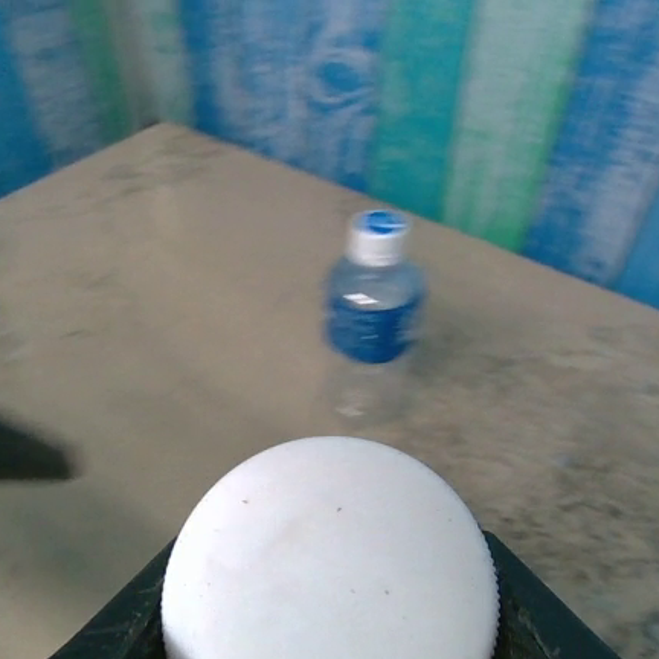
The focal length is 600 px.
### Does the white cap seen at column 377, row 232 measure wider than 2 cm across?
Yes.

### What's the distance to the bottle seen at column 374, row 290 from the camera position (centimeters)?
36.3 cm.

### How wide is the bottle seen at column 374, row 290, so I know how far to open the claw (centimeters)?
I'd put it at 5.7 cm.

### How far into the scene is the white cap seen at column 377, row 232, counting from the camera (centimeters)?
That's 34.2 cm.

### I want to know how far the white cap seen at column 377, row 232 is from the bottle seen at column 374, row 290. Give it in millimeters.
They're about 37 mm apart.

